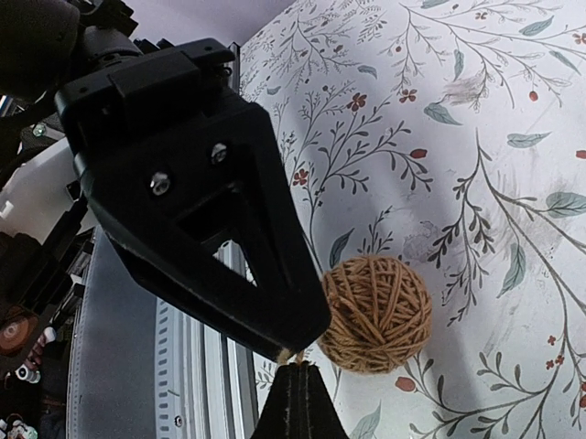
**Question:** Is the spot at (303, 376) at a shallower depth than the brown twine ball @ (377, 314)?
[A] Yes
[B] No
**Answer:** [A] Yes

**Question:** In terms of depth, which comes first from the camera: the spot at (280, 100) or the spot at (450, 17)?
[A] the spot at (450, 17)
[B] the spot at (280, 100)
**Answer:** [A] the spot at (450, 17)

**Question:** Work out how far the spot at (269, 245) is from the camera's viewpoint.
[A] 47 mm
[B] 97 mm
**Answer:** [B] 97 mm

